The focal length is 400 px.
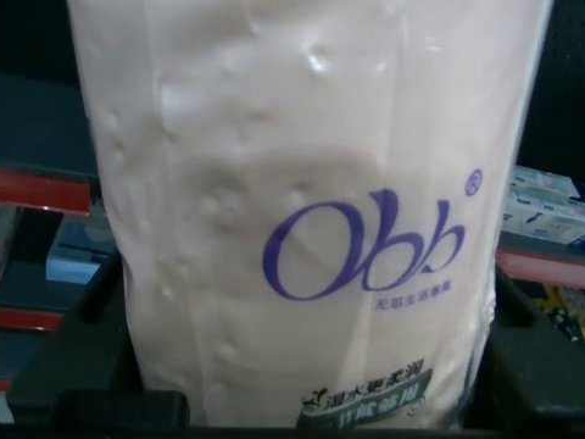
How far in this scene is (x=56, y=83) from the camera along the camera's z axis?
46.7 cm

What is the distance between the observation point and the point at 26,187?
0.401 m

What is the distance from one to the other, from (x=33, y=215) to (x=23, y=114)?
421 mm

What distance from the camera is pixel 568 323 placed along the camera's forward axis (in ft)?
3.407

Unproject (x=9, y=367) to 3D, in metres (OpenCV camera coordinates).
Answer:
(-0.708, 0.371, 0.935)

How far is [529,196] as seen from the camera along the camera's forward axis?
0.538 metres

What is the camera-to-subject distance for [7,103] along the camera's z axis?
43.0cm

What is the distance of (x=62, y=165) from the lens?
0.409m

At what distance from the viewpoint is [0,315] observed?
675 millimetres

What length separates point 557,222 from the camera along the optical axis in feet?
1.807

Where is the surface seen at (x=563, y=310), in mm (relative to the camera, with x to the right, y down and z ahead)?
(676, 228, 1061)

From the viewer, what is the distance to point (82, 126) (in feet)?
1.462

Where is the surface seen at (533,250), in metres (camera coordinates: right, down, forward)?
(0.320, 0.042, 0.562)
